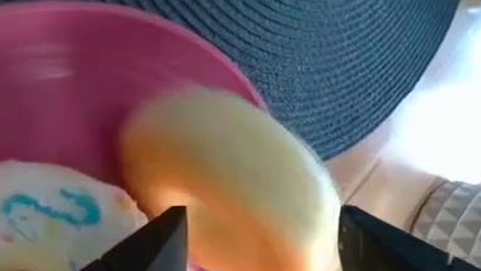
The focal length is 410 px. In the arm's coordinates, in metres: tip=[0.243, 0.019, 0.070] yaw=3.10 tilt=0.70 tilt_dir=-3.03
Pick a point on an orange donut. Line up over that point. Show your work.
Orange donut: pixel (214, 160)
Where the gripper would land: (234, 206)
Error right in the image ≈ 0.001 m
Error up in the image ≈ 0.011 m
Image right, in the arm's axes = (cos(yaw), sin(yaw)) = (cos(3.10), sin(3.10)) = (-0.999, 0.042)
Image up, in the arm's axes = (-sin(yaw), cos(yaw)) = (-0.042, -0.999)
Move = error right × image right + error up × image up = 0.001 × (-0.999, 0.042) + 0.011 × (-0.042, -0.999) = (-0.001, -0.011) m
Target = tip + move = (0.243, 0.019) + (-0.001, -0.011) = (0.242, 0.008) m
Length of the move = √((-0.001)² + (-0.011)²) = 0.011 m
Lined up to begin with (within 0.02 m)? 0.011 < 0.02, so yes
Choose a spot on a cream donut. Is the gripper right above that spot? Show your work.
Cream donut: pixel (19, 218)
Where the gripper would land: (234, 206)
Error right in the image ≈ -0.052 m
Error up in the image ≈ 0.003 m
Image right, in the arm's axes = (cos(yaw), sin(yaw)) = (cos(3.10), sin(3.10)) = (-0.999, 0.042)
Image up, in the arm's axes = (-sin(yaw), cos(yaw)) = (-0.042, -0.999)
Move = error right × image right + error up × image up = -0.052 × (-0.999, 0.042) + 0.003 × (-0.042, -0.999) = (0.052, -0.005) m
Target = tip + move = (0.243, 0.019) + (0.052, -0.005) = (0.295, 0.014) m
Length of the move = √(0.052² + (-0.005)²) = 0.052 m
Lined up (within 0.02 m)? 0.052 ≥ 0.02, so no
